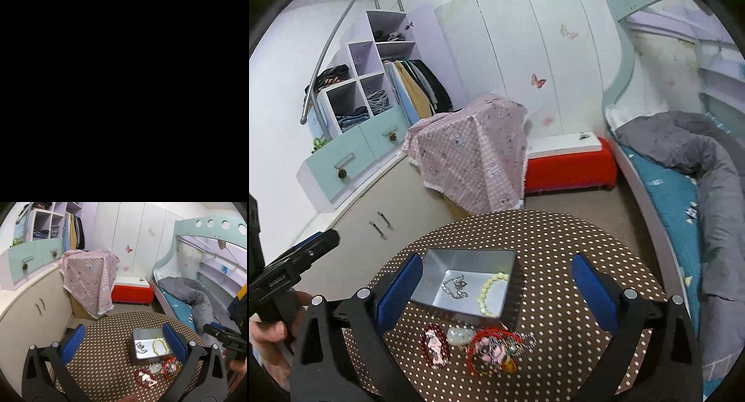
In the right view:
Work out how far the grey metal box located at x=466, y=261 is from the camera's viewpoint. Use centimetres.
The depth is 27.7 centimetres.
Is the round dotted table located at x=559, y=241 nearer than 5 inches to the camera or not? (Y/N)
N
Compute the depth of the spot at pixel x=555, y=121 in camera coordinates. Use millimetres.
Looks like 1421 millimetres.
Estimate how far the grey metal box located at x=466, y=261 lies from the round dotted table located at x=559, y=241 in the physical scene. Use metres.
They're about 0.151 metres apart.
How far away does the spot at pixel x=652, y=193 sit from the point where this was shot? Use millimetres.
The depth is 635 millimetres.
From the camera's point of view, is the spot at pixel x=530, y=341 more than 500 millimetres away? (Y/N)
N
